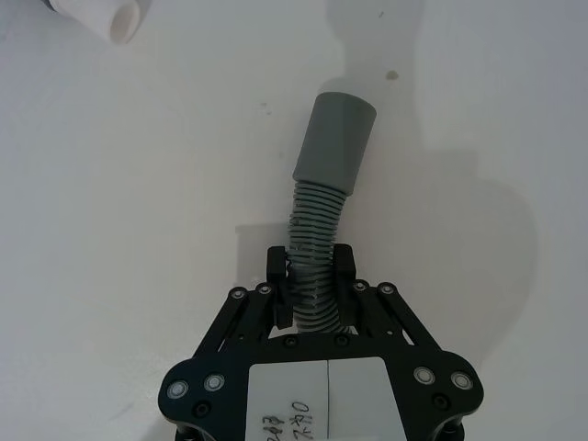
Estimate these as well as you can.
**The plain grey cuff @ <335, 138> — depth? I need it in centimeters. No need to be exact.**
Around 14cm

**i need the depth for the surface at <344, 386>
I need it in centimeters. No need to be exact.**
Around 10cm

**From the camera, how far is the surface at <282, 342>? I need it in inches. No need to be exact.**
Around 5in

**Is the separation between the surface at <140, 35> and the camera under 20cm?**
Yes

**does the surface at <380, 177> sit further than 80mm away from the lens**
Yes

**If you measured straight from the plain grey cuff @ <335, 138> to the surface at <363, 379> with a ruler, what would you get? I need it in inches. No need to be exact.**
Around 3in

